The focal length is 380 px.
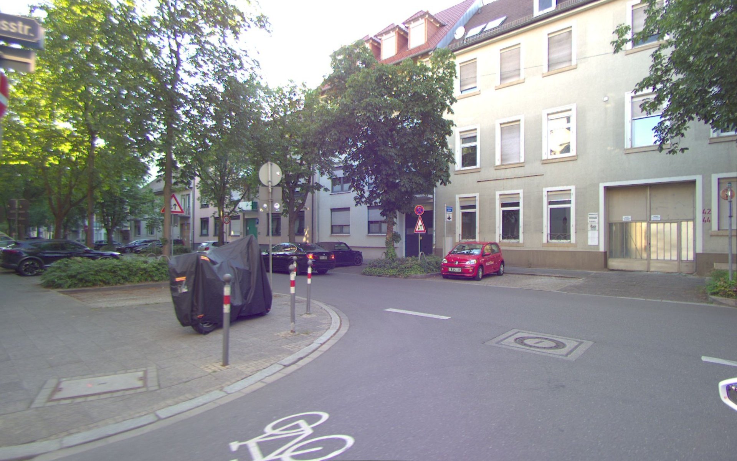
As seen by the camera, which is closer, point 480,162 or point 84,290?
point 84,290

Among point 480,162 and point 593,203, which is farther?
point 480,162

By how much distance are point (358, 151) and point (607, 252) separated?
1227 centimetres

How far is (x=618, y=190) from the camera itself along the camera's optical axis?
1712 centimetres

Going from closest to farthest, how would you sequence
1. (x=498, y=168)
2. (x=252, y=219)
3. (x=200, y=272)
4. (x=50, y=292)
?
(x=200, y=272) < (x=50, y=292) < (x=498, y=168) < (x=252, y=219)

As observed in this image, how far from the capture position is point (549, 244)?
1844 cm

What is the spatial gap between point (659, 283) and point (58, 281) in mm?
18484

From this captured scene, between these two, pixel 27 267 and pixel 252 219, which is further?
pixel 252 219

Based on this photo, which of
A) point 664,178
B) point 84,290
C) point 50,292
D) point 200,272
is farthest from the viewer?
point 664,178

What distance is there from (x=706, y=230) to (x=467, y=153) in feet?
43.7

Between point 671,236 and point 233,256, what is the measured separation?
17495 mm

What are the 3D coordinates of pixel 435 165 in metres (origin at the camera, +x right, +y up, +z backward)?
(2.71, 2.72, -15.90)

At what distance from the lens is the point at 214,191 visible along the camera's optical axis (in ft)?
90.9

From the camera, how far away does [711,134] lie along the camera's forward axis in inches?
576

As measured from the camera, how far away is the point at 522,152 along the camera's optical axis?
19300 mm

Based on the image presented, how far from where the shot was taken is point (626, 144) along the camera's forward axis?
16426 millimetres

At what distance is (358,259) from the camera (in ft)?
74.2

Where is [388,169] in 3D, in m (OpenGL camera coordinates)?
(0.72, 2.55, -15.83)

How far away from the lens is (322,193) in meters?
29.0

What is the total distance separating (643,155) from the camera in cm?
1600

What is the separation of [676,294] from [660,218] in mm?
7209

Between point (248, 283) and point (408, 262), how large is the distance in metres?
9.94

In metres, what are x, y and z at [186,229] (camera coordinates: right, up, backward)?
(-22.16, 0.47, -45.42)
